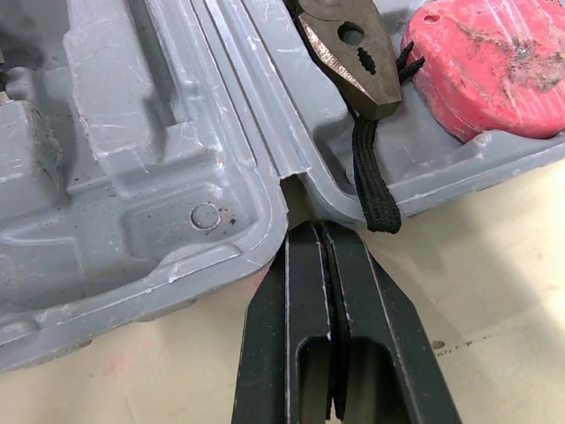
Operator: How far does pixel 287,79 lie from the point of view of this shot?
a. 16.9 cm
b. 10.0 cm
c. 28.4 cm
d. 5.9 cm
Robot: b. 10.0 cm
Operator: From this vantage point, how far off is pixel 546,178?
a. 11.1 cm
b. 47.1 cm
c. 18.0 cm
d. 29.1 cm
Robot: a. 11.1 cm
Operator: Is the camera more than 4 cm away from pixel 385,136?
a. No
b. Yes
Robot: b. Yes
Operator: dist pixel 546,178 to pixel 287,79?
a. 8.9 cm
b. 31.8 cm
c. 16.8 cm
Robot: a. 8.9 cm
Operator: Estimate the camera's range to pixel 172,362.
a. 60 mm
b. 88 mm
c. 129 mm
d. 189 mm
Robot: b. 88 mm
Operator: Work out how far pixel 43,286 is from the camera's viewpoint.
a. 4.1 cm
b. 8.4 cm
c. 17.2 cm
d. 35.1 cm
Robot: b. 8.4 cm
